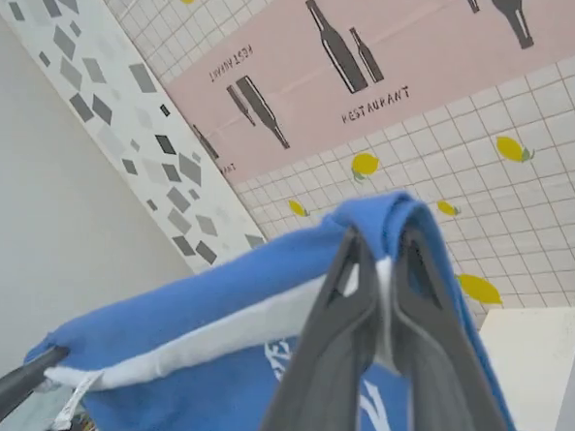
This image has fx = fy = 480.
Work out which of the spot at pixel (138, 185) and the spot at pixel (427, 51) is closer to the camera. spot at pixel (427, 51)
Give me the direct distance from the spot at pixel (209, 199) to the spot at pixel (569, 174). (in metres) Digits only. 1.000
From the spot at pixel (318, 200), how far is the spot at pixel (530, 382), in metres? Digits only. 0.596
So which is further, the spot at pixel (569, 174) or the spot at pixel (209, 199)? spot at pixel (209, 199)
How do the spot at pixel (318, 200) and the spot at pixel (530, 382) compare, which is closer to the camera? spot at pixel (530, 382)
